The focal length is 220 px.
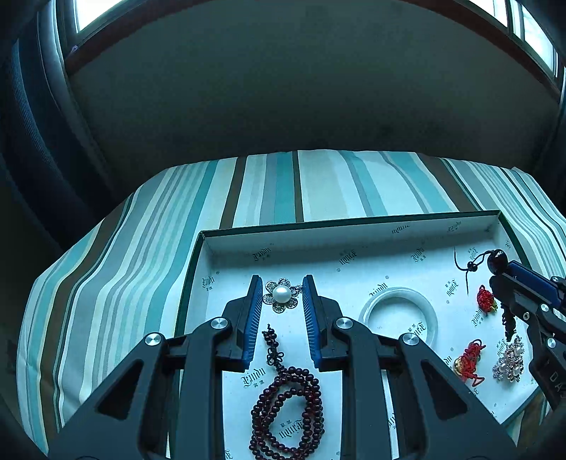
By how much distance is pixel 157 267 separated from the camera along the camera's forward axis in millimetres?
215

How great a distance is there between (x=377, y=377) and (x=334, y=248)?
14.3 centimetres

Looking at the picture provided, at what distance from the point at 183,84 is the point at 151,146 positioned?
21.9 cm

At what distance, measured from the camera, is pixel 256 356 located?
140mm

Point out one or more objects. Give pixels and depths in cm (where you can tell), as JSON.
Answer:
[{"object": "small red knot ornament", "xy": [485, 299]}, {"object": "shallow white-lined tray", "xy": [354, 235], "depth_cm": 18.0}, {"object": "pearl flower brooch", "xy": [282, 294], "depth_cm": 17.0}]

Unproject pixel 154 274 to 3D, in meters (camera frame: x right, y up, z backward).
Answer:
(-0.142, -0.051, -0.208)

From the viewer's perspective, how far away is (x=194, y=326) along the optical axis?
14.3 cm

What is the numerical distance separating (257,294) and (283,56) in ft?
1.623

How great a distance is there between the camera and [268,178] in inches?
11.75

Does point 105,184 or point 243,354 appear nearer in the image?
point 243,354

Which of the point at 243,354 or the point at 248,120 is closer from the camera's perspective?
the point at 243,354

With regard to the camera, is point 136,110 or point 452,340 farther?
point 136,110

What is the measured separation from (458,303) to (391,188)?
16.0cm

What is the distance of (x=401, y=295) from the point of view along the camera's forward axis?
0.503ft

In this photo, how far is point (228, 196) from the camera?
0.287m

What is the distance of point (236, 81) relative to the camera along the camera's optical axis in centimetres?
41.6

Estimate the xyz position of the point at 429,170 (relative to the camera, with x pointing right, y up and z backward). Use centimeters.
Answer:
(24.2, 9.6, -28.7)

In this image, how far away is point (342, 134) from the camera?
1.738 ft
